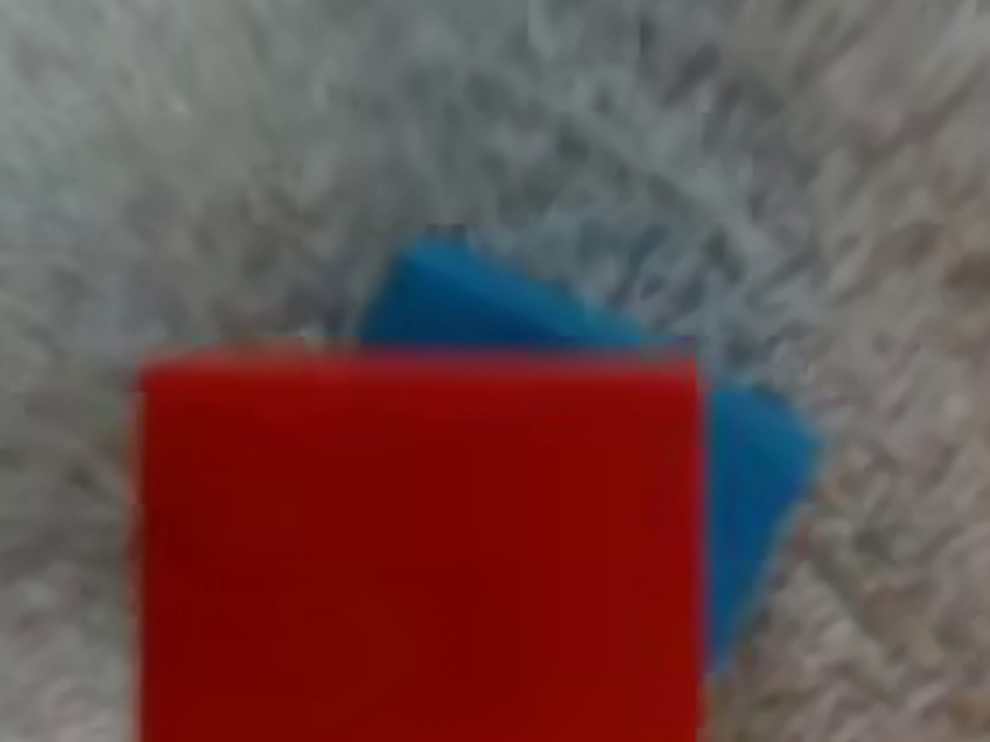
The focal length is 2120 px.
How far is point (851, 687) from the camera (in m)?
0.211
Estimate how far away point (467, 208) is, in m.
0.217
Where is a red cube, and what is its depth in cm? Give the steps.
Position in the image: (425, 565)
Endpoints: (141, 626), (701, 626)
Span in pixels = 701 − 141 = 560 px
True span ≈ 3.6 cm
Distance = focal length × true span / span in pixels = 2120 × 3.6 / 560 = 13.6 cm
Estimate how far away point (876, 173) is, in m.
0.211
